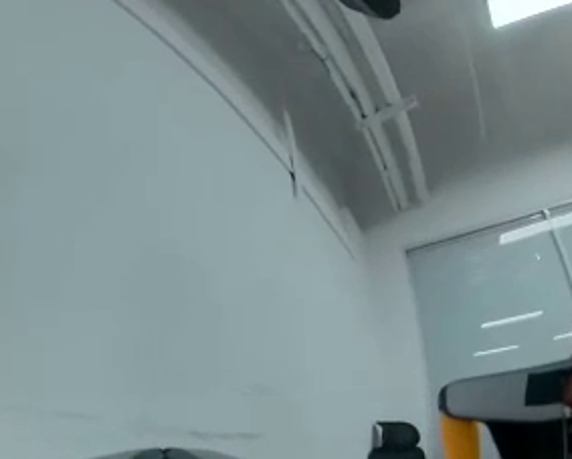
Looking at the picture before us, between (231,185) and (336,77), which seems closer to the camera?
(231,185)

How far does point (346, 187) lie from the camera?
2.021 meters

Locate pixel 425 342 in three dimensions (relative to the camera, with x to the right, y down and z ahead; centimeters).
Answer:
(77.4, 55.5, 163.6)

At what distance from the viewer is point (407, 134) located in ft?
5.677

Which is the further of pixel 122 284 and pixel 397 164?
pixel 397 164

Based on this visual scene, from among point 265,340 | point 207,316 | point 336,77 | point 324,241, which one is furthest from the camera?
point 336,77

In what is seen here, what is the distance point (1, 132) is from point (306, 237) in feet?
3.043

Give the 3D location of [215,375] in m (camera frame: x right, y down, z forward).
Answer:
(-0.110, 0.250, 0.482)

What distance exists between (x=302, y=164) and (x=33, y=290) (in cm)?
115.8

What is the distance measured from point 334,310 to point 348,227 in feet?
2.233

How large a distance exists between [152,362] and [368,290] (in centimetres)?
155.2

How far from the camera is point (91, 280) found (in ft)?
1.064

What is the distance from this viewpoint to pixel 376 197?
6.827 feet

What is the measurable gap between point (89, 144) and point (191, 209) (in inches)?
8.81

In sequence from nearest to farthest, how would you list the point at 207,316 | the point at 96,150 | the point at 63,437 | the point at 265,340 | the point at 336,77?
the point at 63,437 → the point at 96,150 → the point at 207,316 → the point at 265,340 → the point at 336,77

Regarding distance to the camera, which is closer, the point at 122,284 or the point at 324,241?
the point at 122,284

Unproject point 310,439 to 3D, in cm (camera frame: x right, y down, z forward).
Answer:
(10.5, 54.9, 73.6)

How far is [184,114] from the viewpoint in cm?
66.4

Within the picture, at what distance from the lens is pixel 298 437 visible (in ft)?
2.235

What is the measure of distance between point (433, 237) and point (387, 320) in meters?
0.585

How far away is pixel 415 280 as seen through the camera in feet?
6.047

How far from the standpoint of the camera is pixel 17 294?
0.228m

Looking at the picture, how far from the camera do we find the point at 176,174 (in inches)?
22.15
